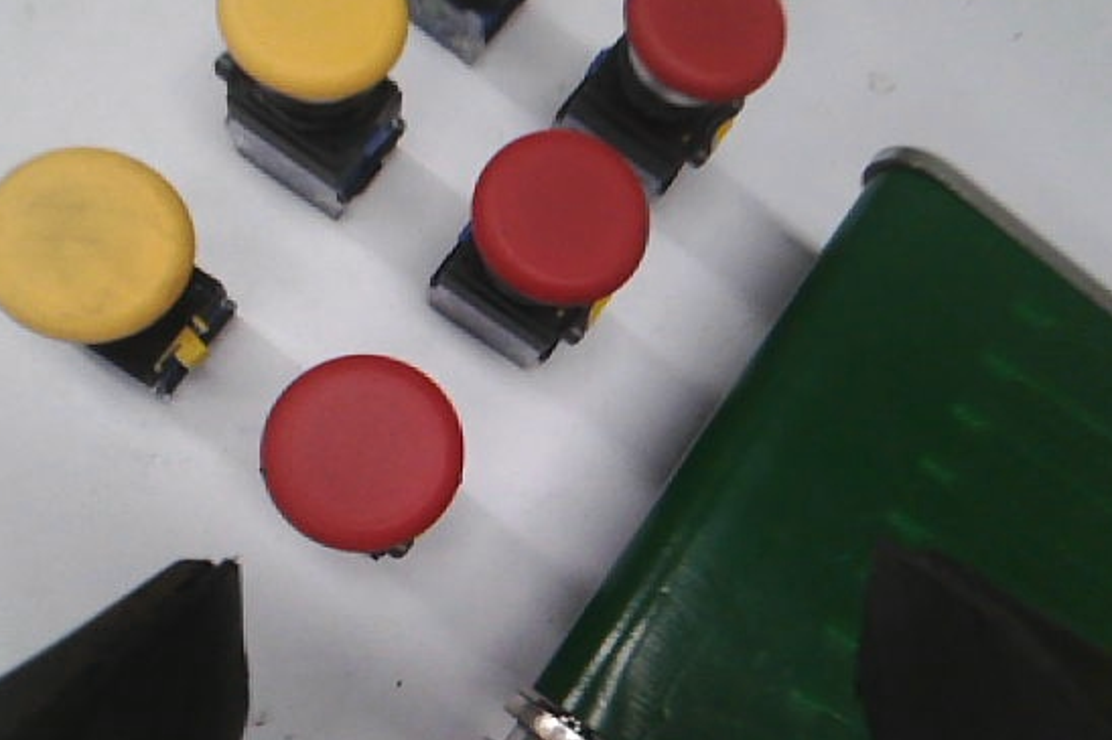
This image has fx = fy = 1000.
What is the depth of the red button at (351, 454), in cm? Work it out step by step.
Physical span ≈ 3.8 cm
Opposite edges: (262, 454), (461, 454)
Span in the image = 461 - 262 = 199 px
Distance = focal length · physical span / span in the image = 1000 · 3.8 / 199 = 19.1 cm
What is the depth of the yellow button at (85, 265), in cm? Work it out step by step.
Physical span ≈ 3.7 cm
Opposite edges: (85, 149), (85, 341)
Span in the image = 341 - 149 = 192 px
Distance = focal length · physical span / span in the image = 1000 · 3.7 / 192 = 19.3 cm
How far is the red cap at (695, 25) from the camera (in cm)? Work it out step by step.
Physical span ≈ 3.7 cm
Opposite edges: (626, 25), (784, 25)
Span in the image = 784 - 626 = 158 px
Distance = focal length · physical span / span in the image = 1000 · 3.7 / 158 = 23.4 cm
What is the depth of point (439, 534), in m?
0.267
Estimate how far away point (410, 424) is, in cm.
19.6
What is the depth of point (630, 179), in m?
0.214
